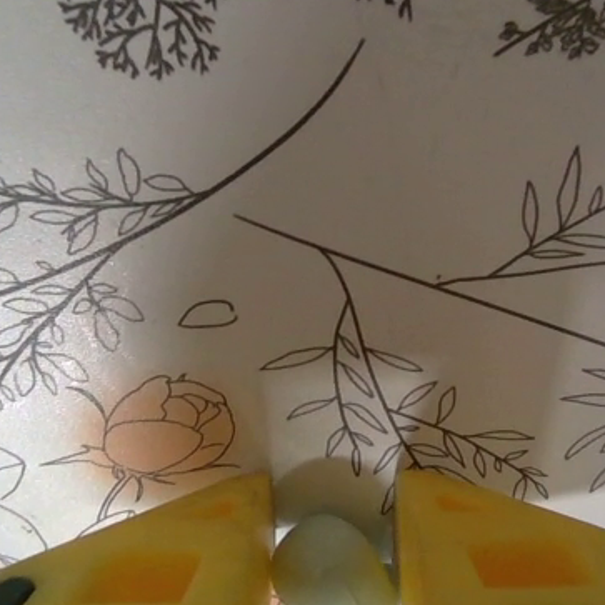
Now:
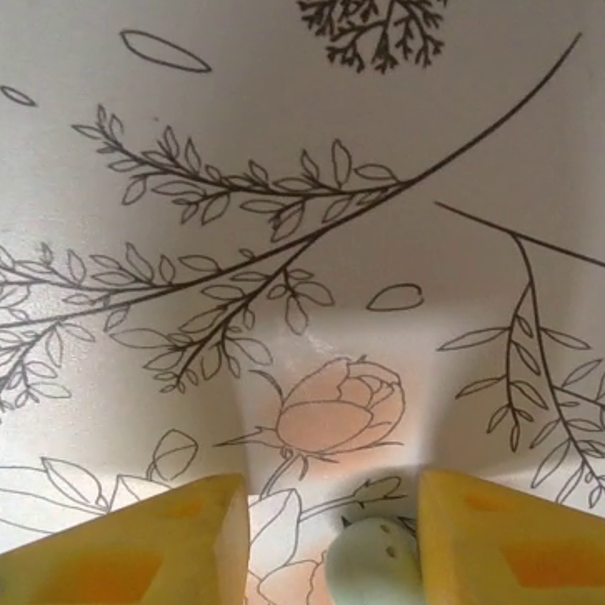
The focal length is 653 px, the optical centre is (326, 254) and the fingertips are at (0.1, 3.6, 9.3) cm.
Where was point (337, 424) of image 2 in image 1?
[167, 444]
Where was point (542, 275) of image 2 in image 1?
[359, 293]
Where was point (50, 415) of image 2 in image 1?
out of view
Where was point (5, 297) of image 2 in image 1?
out of view
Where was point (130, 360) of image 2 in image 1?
out of view
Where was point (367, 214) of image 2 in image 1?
[164, 226]
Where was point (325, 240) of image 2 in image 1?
[125, 254]
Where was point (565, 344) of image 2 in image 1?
[395, 365]
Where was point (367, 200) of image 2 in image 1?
[162, 212]
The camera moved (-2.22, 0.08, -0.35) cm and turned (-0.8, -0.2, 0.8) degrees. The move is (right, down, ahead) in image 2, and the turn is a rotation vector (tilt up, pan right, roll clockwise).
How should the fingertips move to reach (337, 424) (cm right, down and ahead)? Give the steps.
In image 1: (167, 444)
Lens distortion: small
Corrected for the turn = (167, 444) rotated by (0.8, 0.2, -0.8) degrees = (173, 436)
Parallax in x = 173 - 337 = -164 px
Pixels from centre = 173 - 326 = -153 px
Depth = (focal length * move right - pixels from centre * move ahead) / parallax = (653 * (-2.22) - (-153) * (-0.35)) / (-164) = (-1449.66 - 53.55) / (-164) = -1503.21 / (-164) = 9.2 cm
Right of the camera = (x - centre x) * depth / focal length = (337 - 326) * 9.2 / 653 = 0.2 cm
Down from the camera = (y - centre y) * depth / focal length = (424 - 254) * 9.2 / 653 = 2.4 cm
From the fingertips = (right, down, depth) - fingertips = (0.2, 2.4, 9.2) - (0.1, 3.6, 9.3) = (0.1, -1.2, -0.1) cm
Between the fingers? maybe
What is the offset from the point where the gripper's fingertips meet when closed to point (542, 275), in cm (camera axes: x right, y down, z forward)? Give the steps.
In image 1: (359, 293)
Lens distortion: small
Corrected for the turn = (359, 293) rotated by (0.8, 0.2, -0.8) degrees = (362, 283)
Parallax in x = 362 - 542 = -180 px
Pixels from centre = 362 - 326 = 36 px
Depth = (focal length * move right - pixels from centre * move ahead) / parallax = (653 * (-2.22) - 36 * (-0.35)) / (-180) = (-1449.66 - (-12.6)) / (-180) = -1437.06 / (-180) = 8.0 cm
Right of the camera = (x - centre x) * depth / focal length = (542 - 326) * 8.0 / 653 = 2.6 cm
Down from the camera = (y - centre y) * depth / focal length = (275 - 254) * 8.0 / 653 = 0.3 cm
From the fingertips = (right, down, depth) - fingertips = (2.6, 0.3, 8.0) - (0.1, 3.6, 9.3) = (2.5, -3.3, -1.3) cm
Between the fingers? no
